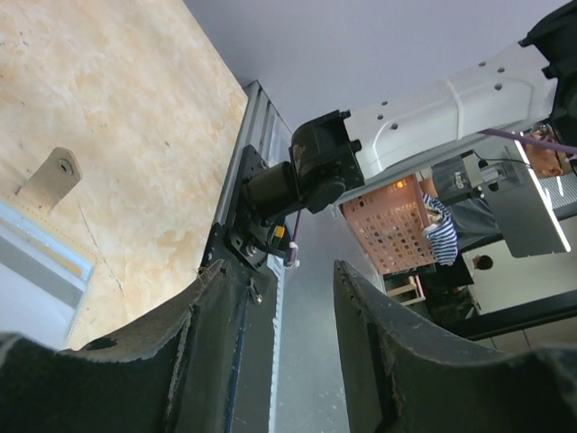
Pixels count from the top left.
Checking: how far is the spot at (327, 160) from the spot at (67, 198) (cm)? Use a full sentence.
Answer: Measured in 3D, the distance from the spot at (327, 160) to the spot at (67, 198) is 24.5cm.
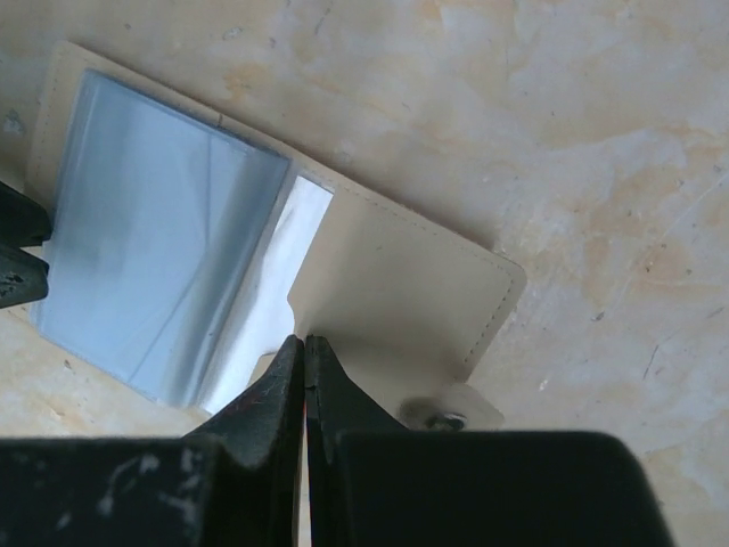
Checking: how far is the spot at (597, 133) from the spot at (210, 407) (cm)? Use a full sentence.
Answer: Measured in 3D, the distance from the spot at (597, 133) to the spot at (210, 407) is 15.4cm.
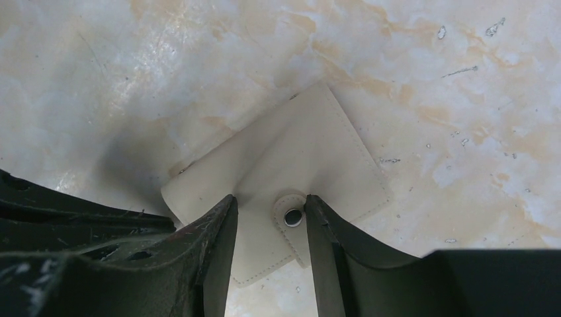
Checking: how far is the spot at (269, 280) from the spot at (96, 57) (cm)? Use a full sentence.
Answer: Measured in 3D, the distance from the spot at (269, 280) to the spot at (96, 57) is 16.4cm.
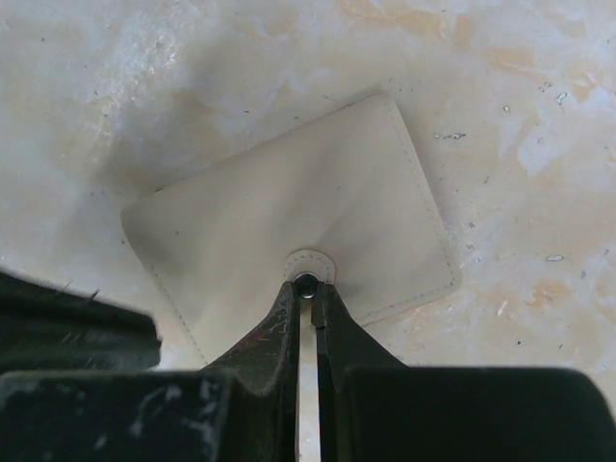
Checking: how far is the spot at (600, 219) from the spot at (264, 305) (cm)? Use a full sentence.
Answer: Measured in 3D, the distance from the spot at (600, 219) to the spot at (264, 305) is 13.1cm.
